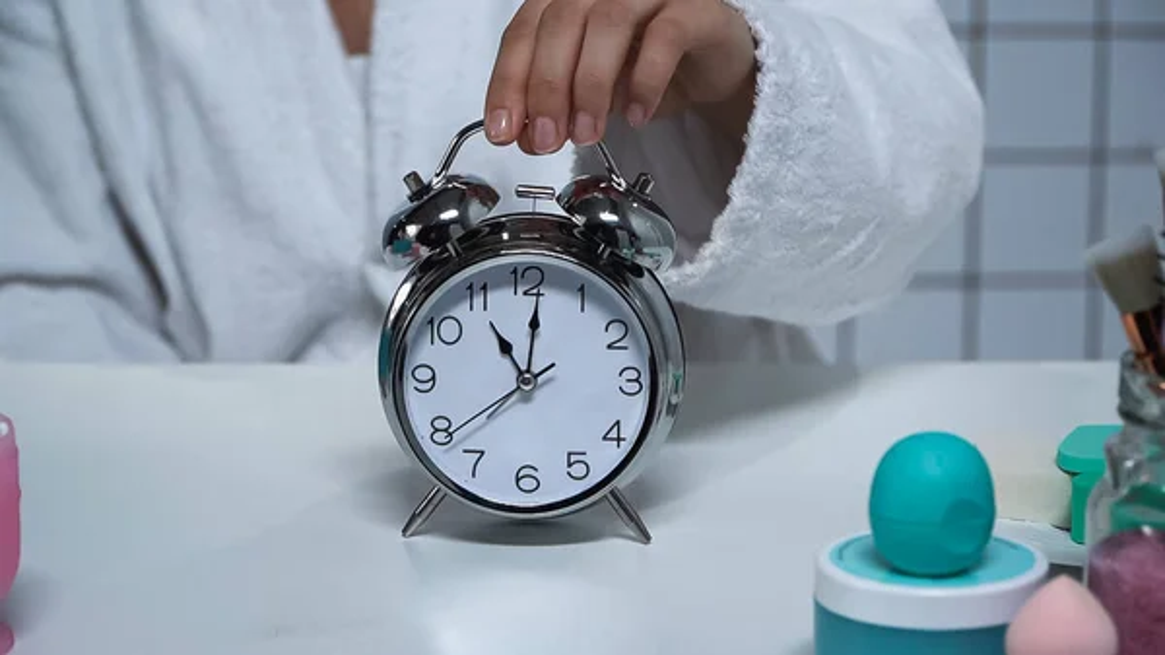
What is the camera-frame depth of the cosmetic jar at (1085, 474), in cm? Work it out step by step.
Opposite edges: (1109, 424), (1072, 541)
True size across the line of sight ≈ 4.5 cm
Apparent size = √((1109 - 1072)² + (541 - 424)²) = 123 px
Focal length ≈ 2580 px
Distance = focal length · true size / apparent size = 2580 · 4.5 / 123 = 94.4 cm
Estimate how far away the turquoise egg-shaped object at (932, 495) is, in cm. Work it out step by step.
Opposite edges: (932, 431), (932, 577)
True size across the line of sight ≈ 4.6 cm
Apparent size = 577 - 431 = 146 px
Distance = focal length · true size / apparent size = 2580 · 4.6 / 146 = 81.3 cm
